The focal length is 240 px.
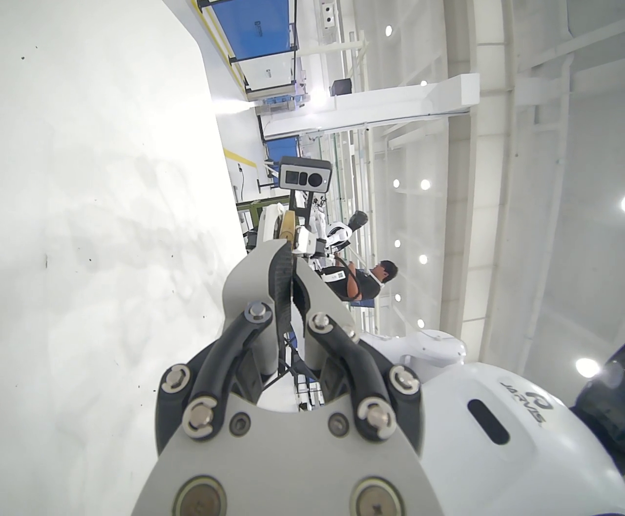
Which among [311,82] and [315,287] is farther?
[311,82]

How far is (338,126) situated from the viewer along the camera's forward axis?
3581 mm

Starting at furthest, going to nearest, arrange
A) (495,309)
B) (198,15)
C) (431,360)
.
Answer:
(495,309) → (198,15) → (431,360)

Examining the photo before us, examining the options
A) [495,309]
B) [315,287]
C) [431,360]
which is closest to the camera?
[315,287]

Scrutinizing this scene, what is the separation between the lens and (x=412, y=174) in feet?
14.344

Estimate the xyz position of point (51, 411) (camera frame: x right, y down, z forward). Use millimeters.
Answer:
(-167, 103, 142)

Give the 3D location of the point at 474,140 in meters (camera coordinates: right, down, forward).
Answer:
(2.245, -1.504, 2.784)

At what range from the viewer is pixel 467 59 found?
2773 millimetres

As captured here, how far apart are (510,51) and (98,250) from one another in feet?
13.809

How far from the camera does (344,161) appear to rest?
547.7 centimetres

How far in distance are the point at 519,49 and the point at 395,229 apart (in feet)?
11.227

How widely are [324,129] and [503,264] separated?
126.06 inches

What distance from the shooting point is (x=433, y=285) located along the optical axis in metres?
4.304

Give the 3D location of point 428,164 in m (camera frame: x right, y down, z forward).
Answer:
(2.293, -1.654, 3.917)

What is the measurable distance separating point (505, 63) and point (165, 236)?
4124mm

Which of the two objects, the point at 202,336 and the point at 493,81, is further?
the point at 493,81

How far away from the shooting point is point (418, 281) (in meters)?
4.695

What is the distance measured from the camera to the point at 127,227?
0.816 feet

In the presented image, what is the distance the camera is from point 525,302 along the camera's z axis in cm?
269.6

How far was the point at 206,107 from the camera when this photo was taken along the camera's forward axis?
548 mm

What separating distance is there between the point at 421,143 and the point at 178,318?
4.872m

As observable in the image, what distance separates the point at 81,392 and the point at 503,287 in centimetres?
410.7

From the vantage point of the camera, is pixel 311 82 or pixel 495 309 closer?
pixel 495 309
